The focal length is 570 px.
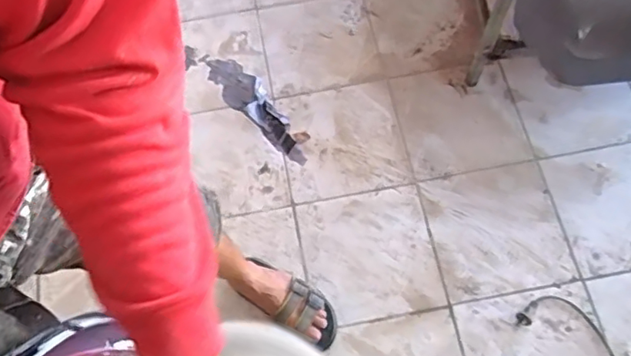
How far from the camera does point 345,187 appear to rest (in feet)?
4.394

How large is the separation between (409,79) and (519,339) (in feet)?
2.190

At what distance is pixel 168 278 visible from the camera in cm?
33.0

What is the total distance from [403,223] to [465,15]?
61.1 centimetres

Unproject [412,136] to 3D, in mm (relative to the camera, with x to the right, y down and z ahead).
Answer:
(238, -101, 1383)

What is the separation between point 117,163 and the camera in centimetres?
32.5

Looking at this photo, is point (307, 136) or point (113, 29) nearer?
point (113, 29)

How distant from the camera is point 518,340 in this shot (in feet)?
3.901

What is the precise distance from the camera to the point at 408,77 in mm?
1445

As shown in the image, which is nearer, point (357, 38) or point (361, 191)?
point (361, 191)

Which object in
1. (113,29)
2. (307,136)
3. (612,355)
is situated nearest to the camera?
(113,29)

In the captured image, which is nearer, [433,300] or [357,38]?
[433,300]

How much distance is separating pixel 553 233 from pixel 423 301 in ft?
1.114

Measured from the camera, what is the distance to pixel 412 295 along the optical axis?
4.048 feet

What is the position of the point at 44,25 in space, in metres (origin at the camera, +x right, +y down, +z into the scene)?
(-0.141, -0.079, 0.293)

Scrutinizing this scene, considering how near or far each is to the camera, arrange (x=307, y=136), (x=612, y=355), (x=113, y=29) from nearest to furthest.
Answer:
(x=113, y=29) → (x=612, y=355) → (x=307, y=136)

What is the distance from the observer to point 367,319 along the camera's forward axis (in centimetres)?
121.9

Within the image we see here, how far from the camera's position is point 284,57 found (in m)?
1.478

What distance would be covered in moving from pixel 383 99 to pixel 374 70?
0.096m

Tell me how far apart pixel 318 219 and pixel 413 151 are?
0.288 metres

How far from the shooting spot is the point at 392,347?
119.6 centimetres

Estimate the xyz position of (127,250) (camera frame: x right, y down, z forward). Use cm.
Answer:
(-10.9, 4.2, 32.7)

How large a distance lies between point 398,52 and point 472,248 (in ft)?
1.798
